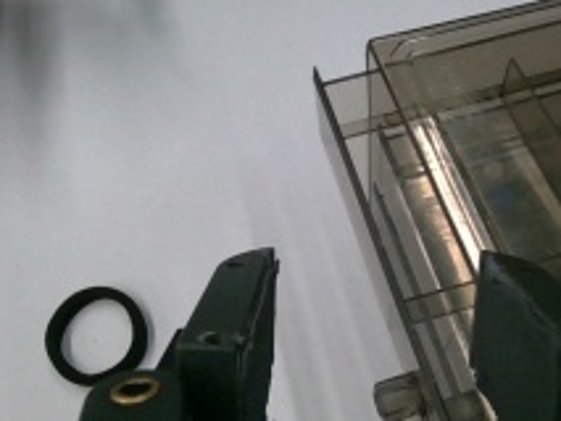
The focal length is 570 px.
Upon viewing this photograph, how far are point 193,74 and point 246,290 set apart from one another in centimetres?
27.3

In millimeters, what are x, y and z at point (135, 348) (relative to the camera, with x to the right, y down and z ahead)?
(-61, 59, 244)

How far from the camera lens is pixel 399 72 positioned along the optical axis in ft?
0.56

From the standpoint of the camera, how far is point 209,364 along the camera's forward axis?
2.80 inches

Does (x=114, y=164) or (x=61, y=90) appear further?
(x=61, y=90)

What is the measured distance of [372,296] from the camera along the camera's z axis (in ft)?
0.80

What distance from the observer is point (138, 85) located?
1.127 ft

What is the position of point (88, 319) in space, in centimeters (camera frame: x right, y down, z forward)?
(-8.7, 5.0, 26.2)

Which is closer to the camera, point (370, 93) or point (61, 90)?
point (370, 93)

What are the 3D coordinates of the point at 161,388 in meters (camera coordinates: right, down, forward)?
(-0.014, 0.022, 0.070)

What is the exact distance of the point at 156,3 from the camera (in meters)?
0.38

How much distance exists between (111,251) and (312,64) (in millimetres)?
151

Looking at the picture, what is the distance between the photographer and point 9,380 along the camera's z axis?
0.25 metres

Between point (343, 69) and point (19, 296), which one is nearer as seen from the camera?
point (19, 296)

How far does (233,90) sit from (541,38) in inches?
7.27

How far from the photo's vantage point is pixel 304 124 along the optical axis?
306 millimetres

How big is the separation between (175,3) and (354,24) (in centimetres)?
11.9

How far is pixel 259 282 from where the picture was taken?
0.294ft

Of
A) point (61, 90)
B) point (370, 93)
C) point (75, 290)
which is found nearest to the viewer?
point (370, 93)

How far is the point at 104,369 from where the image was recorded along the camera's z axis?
24.7cm

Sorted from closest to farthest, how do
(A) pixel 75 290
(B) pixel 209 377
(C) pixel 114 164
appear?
(B) pixel 209 377
(A) pixel 75 290
(C) pixel 114 164

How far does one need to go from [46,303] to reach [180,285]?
0.06m

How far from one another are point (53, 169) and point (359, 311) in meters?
0.18
